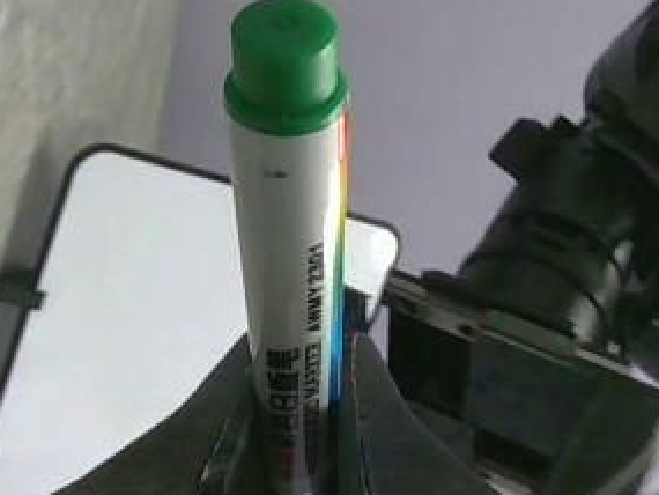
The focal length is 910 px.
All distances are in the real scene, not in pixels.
(1) What's the length of the vector from the point at 179,109 to the point at 606,26?
Solution: About 16.2 inches.
(2) Is the point at 417,91 less than 80 inches out from the lens? (yes/no)
Solution: Yes.
(3) dist the point at 158,144 to the point at 417,91?
Solution: About 10.7 inches.
(4) Estimate the distance that separates the point at 301,336 and the point at 135,343.
Solution: About 21.6 inches.
